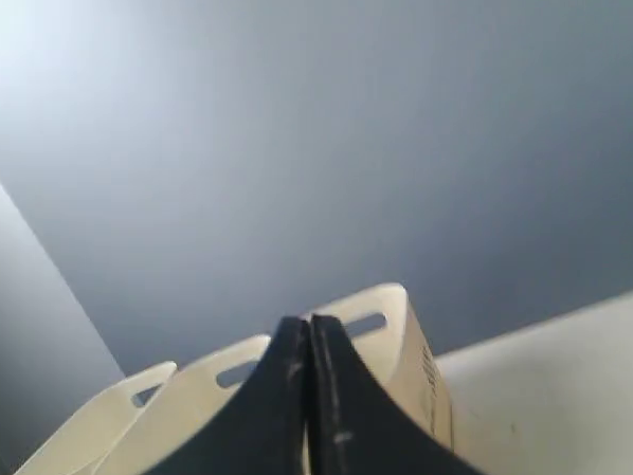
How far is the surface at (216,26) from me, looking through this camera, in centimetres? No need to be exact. approximately 87 centimetres
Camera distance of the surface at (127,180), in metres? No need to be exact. approximately 1.03 metres
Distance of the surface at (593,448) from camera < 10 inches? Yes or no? no
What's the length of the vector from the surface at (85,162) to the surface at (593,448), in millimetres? approximately 957 millimetres
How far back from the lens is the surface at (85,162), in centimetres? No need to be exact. approximately 103 centimetres
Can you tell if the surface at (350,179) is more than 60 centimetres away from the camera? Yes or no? yes
